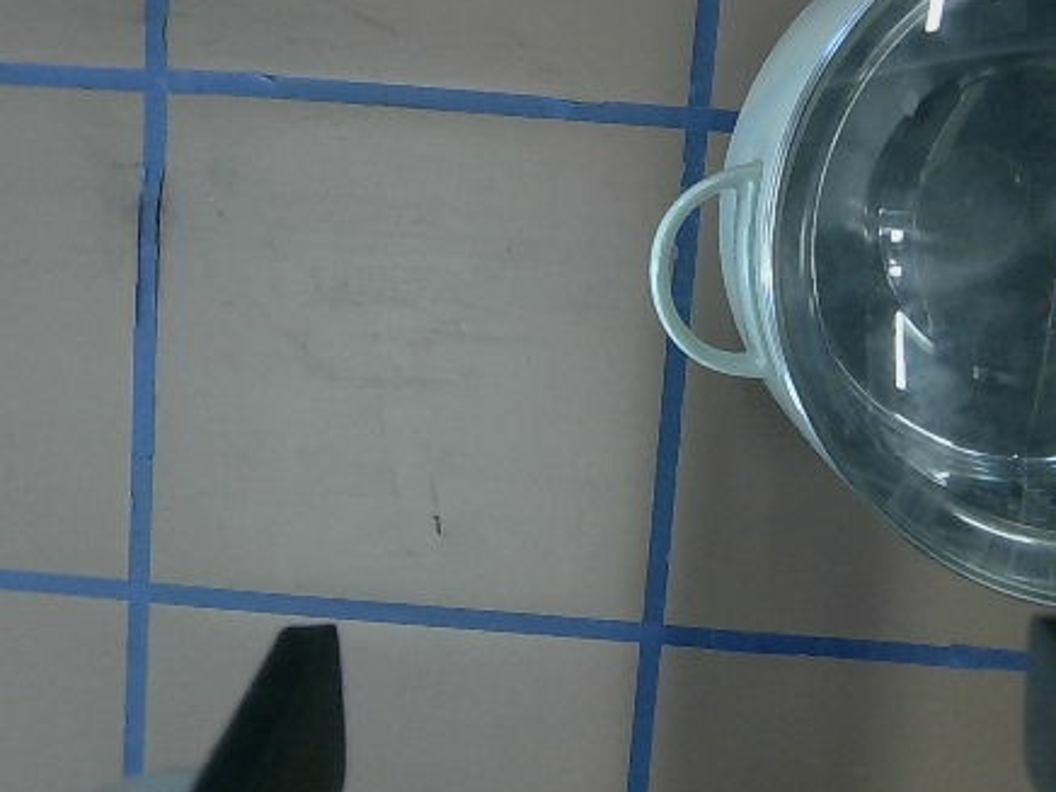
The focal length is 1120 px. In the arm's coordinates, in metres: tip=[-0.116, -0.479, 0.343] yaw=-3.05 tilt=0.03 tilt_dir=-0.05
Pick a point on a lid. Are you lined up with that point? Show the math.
Lid: at (967, 267)
Going straight down, the gripper lands at: (639, 294)
Offset right in the image ≈ 0.132 m
Offset up in the image ≈ 0.017 m
Image right, in the arm's axes = (cos(yaw), sin(yaw)) = (cos(-3.05), sin(-3.05)) = (-0.996, -0.091)
Image up, in the arm's axes = (-sin(yaw), cos(yaw)) = (0.091, -0.996)
Move = offset right × image right + offset up × image up = 0.132 × (-0.996, -0.091) + 0.017 × (0.091, -0.996) = (-0.130, -0.029) m
New position = tip + move = (-0.116, -0.479) + (-0.130, -0.029) = (-0.246, -0.508) m
Distance to move = √((-0.130)² + (-0.029)²) = 0.133 m
Lined up (within 0.02 m)? 0.133 ≥ 0.02, so no
